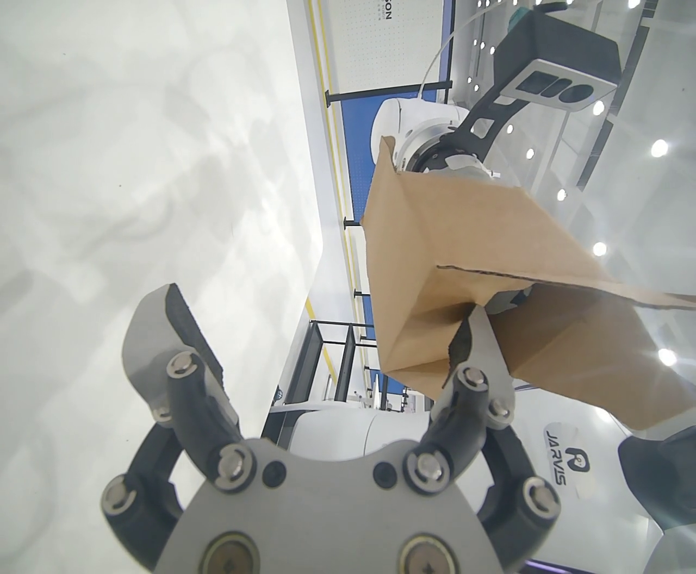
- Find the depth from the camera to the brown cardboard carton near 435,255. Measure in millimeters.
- 97 millimeters
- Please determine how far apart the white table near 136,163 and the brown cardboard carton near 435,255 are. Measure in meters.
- 0.221 meters
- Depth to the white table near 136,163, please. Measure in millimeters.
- 186 millimeters
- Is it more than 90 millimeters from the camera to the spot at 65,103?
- Yes
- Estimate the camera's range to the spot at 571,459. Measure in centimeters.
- 33.3 centimeters
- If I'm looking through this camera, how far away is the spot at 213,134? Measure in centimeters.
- 26.6 centimeters
